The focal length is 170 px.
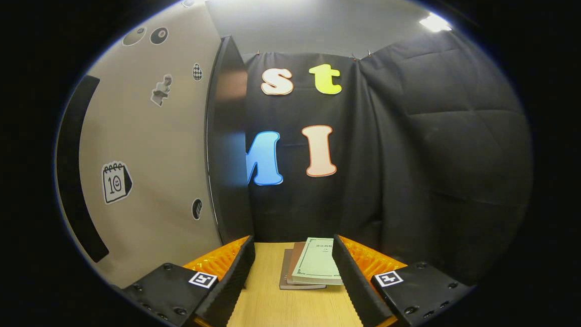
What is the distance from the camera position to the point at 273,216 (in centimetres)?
85.6

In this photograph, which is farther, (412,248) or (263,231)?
(263,231)

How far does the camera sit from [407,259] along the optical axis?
47.0 centimetres

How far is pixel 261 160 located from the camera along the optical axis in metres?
0.843

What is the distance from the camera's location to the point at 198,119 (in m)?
0.288

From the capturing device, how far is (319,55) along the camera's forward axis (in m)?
0.939

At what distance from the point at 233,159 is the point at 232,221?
21.6 cm

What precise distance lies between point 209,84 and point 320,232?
3.085 ft

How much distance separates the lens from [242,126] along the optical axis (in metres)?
0.619

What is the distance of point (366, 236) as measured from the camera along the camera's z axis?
0.718 m

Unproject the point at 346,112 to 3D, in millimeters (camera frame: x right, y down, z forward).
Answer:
(335, -349, 879)

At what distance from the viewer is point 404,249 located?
0.505m

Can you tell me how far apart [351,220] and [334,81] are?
990mm

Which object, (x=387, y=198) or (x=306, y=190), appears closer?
(x=387, y=198)

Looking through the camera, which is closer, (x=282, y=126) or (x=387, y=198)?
(x=387, y=198)

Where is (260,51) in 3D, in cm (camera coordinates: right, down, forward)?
(-23.1, -98.2, 93.8)

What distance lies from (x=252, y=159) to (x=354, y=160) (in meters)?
0.558

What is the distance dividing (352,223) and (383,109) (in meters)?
0.726

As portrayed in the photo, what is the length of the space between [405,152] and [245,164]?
72.3 cm

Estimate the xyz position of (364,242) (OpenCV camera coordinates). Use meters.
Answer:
(0.402, 0.484, 0.714)

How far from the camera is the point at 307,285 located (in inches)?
13.81
